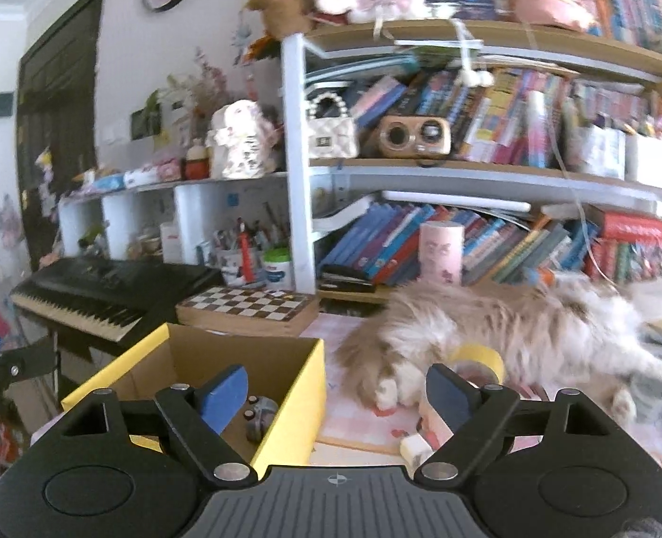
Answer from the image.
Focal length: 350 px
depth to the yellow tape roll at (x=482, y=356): 431 millimetres.
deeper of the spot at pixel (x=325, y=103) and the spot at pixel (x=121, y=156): The spot at pixel (x=121, y=156).
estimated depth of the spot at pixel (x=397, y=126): 647 millimetres.
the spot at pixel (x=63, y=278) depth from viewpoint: 988 millimetres.
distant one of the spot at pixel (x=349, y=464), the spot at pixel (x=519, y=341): The spot at pixel (x=519, y=341).
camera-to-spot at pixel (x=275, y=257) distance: 874 millimetres.
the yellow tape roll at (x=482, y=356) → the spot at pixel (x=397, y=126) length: 458 millimetres.
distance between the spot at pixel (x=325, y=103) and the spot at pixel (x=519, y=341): 600 millimetres.
